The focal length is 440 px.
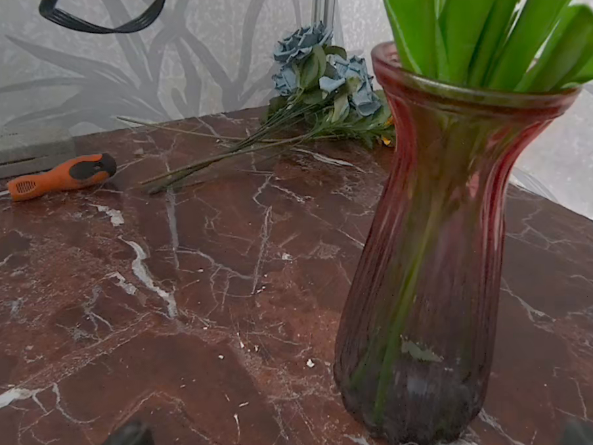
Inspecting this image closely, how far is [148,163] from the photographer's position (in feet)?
1.924

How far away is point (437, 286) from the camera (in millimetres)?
225

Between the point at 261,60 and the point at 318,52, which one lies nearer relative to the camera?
the point at 318,52

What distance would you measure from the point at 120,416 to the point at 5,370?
91 mm

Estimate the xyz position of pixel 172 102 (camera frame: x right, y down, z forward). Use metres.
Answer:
(-0.209, -0.197, 0.787)

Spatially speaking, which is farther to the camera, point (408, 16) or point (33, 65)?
point (33, 65)

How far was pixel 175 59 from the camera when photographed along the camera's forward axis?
29.83 inches

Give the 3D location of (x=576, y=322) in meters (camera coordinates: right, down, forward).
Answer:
(0.250, 0.083, 0.374)

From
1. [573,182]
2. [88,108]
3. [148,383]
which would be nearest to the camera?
[148,383]

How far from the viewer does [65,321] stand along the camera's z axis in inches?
14.42

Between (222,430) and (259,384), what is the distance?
0.124ft

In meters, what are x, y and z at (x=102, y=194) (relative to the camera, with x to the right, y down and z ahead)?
(-0.211, -0.032, 0.521)

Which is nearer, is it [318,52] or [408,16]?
[408,16]

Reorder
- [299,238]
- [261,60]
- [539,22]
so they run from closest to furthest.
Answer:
[539,22] → [299,238] → [261,60]

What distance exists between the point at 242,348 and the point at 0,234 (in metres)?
0.269

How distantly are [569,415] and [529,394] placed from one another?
28 millimetres

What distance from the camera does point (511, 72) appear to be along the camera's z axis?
172 millimetres

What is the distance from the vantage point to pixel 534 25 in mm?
162

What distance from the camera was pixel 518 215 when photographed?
52.0 centimetres

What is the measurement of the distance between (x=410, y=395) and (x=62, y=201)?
0.414 meters

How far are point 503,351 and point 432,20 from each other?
274mm

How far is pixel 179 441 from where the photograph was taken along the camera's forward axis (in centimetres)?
28.8

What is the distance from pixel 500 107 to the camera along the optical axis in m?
0.166
